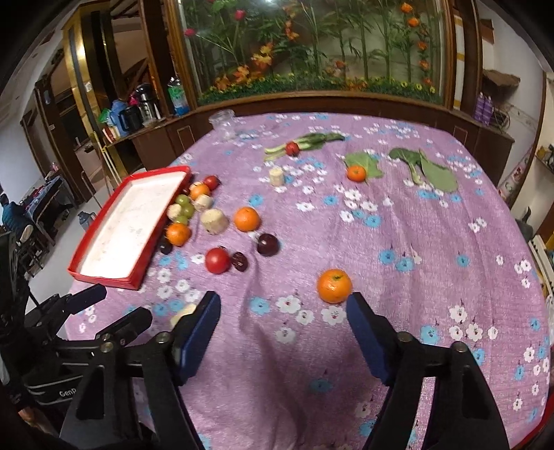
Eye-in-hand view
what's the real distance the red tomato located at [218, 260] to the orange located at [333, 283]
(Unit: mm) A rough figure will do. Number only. 136
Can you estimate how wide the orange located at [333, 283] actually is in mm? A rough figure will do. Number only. 36
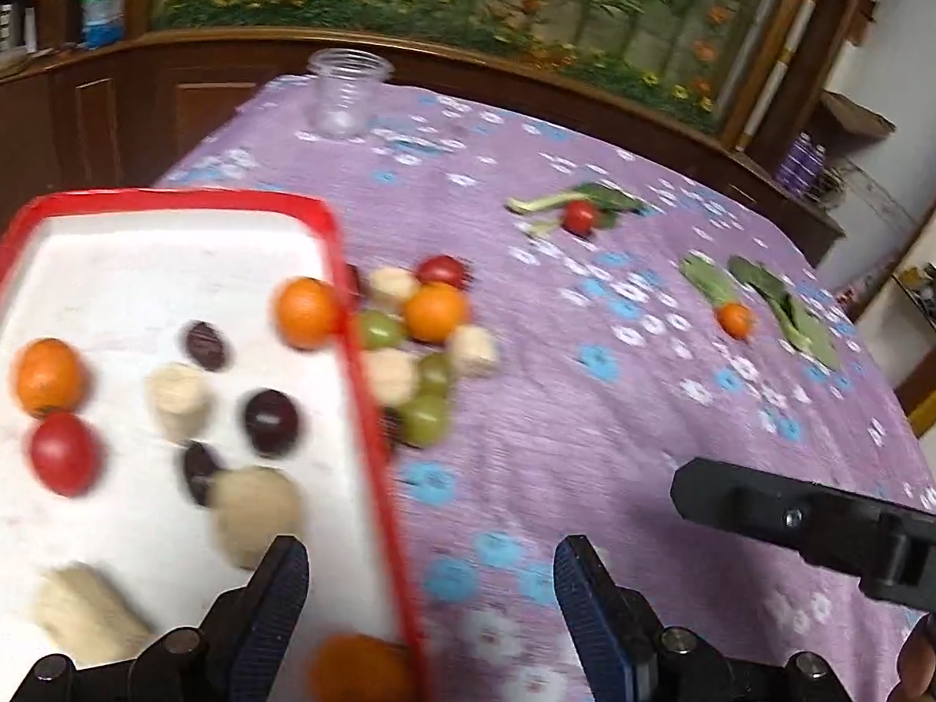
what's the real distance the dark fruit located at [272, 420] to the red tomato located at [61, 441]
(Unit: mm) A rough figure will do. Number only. 88
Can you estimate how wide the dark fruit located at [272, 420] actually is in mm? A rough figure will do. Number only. 23
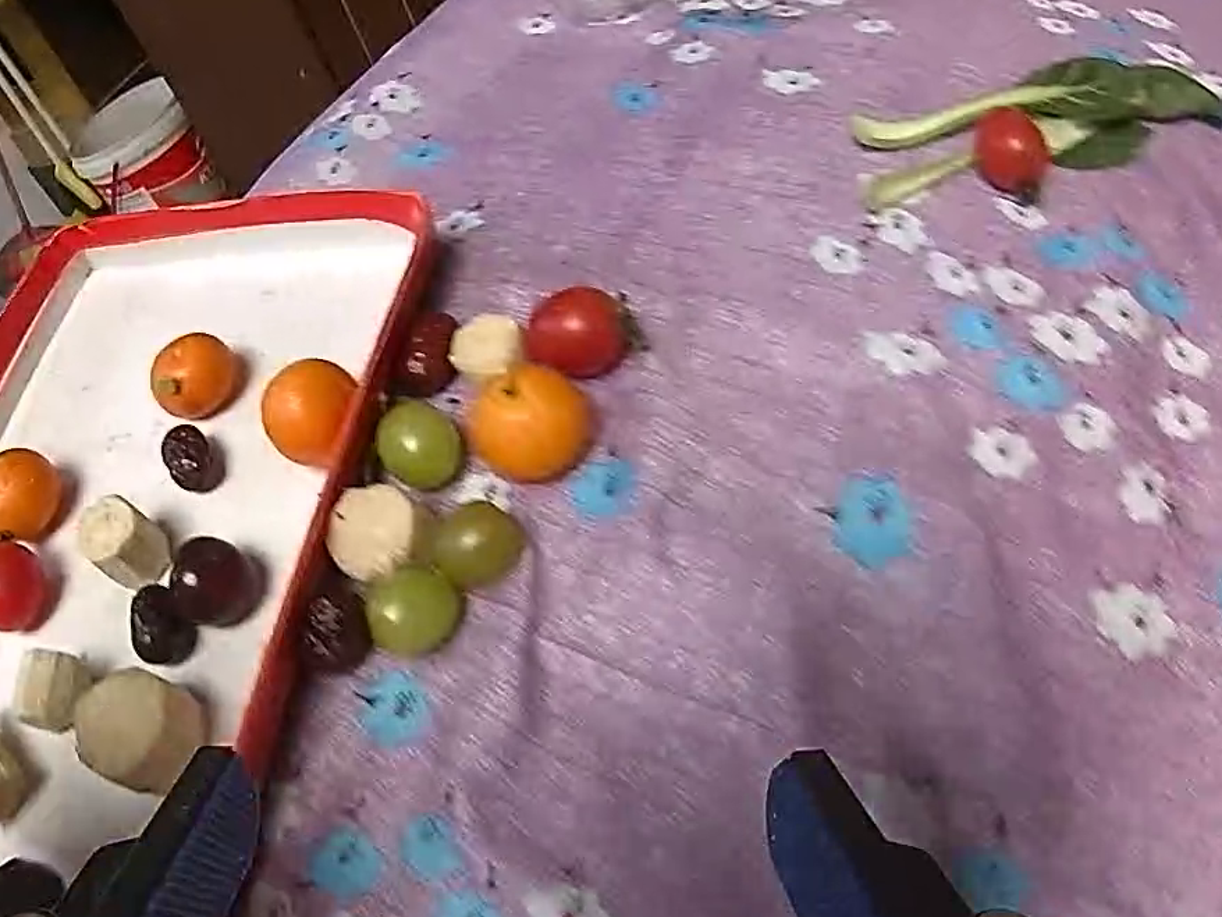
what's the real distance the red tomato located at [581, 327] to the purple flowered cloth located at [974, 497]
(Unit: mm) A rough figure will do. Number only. 132
